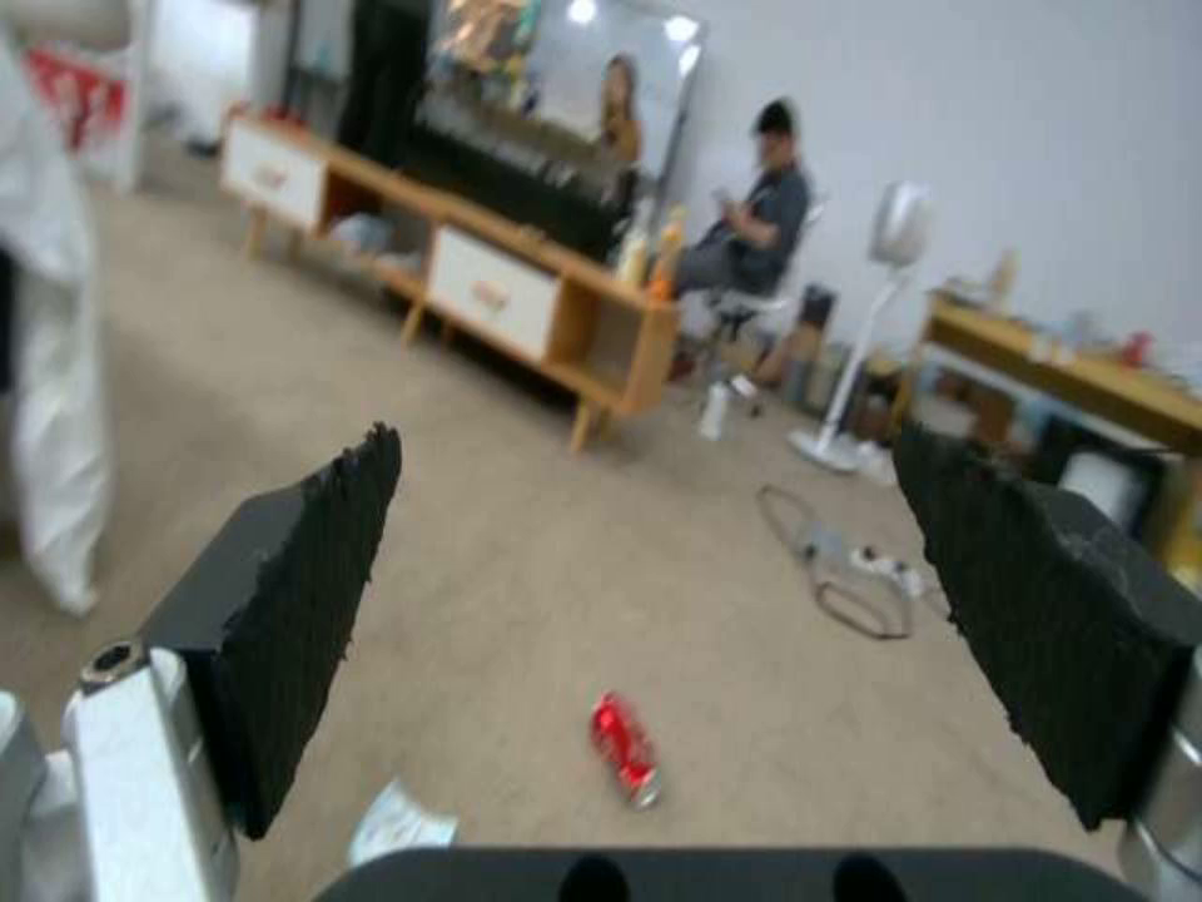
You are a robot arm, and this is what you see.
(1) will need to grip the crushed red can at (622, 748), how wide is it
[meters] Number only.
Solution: 0.062
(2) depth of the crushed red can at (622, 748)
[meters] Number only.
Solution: 0.833
